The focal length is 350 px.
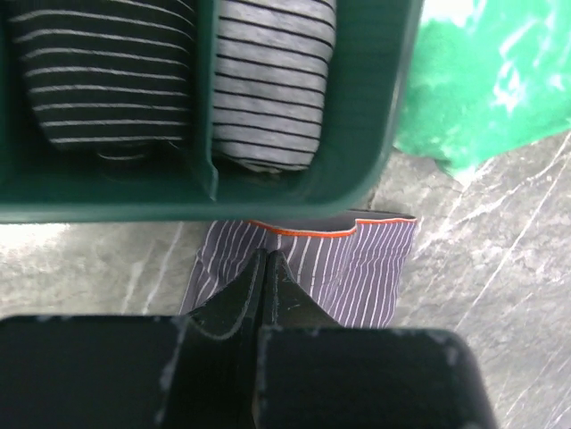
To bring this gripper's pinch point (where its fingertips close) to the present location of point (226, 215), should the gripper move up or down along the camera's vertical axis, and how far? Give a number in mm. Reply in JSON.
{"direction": "up", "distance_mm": 18}

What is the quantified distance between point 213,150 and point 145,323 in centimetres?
10.8

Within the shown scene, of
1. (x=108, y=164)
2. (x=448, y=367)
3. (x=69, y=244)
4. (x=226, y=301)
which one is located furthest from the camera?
(x=69, y=244)

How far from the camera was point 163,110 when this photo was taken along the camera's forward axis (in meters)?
0.11

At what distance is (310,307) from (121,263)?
0.453ft

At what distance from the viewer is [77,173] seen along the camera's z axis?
0.382ft

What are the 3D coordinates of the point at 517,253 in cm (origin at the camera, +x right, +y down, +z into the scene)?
(23.1, 3.6, 34.1)

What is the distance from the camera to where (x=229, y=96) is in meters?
0.13

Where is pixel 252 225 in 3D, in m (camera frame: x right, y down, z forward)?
(-0.018, 0.005, 0.193)

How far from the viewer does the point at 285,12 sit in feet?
0.40

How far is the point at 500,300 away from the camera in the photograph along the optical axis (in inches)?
14.04

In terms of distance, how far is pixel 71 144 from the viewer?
10.5 cm

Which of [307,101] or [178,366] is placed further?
[307,101]

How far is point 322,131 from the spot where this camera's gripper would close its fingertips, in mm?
61

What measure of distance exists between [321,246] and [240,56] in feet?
0.37

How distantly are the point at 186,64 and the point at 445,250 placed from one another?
10.10 inches

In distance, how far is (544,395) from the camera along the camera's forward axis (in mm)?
488

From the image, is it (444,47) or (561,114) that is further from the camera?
(561,114)

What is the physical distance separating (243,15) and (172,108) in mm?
40

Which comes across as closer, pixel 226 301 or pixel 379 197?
pixel 226 301

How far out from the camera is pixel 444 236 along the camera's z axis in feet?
0.94

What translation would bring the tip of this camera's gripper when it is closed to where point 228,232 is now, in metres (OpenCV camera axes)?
(-0.026, -0.009, 0.049)

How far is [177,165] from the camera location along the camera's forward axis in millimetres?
134

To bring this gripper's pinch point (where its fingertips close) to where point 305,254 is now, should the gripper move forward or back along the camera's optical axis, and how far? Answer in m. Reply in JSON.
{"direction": "forward", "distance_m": 0.049}

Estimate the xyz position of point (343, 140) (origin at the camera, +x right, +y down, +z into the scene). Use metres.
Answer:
(0.025, -0.032, 0.145)

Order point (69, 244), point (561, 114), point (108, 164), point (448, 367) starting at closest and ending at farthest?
point (448, 367) → point (108, 164) → point (69, 244) → point (561, 114)

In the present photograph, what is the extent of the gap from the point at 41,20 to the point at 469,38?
0.653 ft
